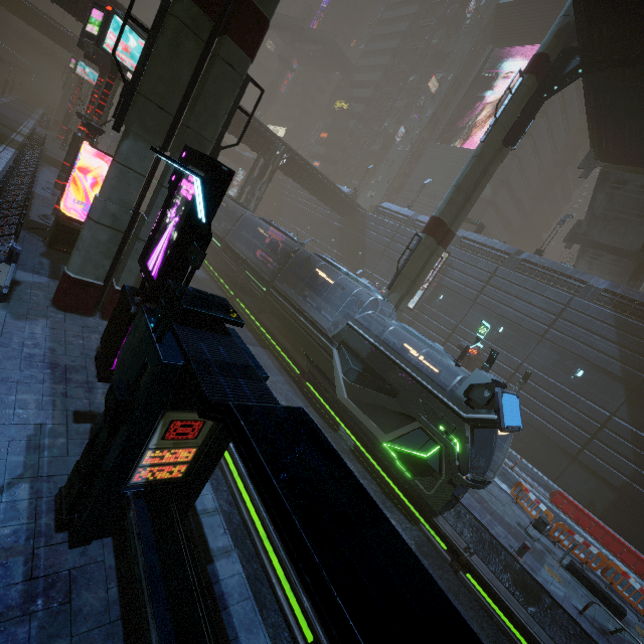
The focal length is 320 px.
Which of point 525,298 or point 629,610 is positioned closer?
point 629,610

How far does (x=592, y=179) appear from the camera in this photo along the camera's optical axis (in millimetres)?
71625

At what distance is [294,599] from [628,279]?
34515 millimetres

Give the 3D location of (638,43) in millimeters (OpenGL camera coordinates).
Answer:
(13844, 12171, -14086)

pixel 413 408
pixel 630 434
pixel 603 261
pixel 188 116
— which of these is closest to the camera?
pixel 188 116

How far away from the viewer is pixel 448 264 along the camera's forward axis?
102 ft

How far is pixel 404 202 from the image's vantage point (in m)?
50.3

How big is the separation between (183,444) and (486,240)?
104 feet

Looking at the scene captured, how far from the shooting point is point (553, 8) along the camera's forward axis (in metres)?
39.3

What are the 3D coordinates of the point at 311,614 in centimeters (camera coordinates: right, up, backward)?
(-20, -562, -619)

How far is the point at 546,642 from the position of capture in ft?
29.1

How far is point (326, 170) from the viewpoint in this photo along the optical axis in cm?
6300

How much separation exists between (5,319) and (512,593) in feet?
56.0

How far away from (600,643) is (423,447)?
7.03m

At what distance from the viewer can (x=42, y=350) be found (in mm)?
7969

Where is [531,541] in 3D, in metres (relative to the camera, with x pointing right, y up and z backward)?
(8.35, -8.75, -12.82)

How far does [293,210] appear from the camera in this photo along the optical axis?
50.9 meters

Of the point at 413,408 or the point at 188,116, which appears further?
the point at 413,408

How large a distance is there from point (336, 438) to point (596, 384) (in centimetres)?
1974

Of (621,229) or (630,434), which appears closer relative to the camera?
(630,434)

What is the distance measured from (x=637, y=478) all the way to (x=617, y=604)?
40.0ft

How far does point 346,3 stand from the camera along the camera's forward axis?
76.1 metres

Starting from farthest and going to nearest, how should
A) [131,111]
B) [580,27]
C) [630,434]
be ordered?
1. [630,434]
2. [580,27]
3. [131,111]
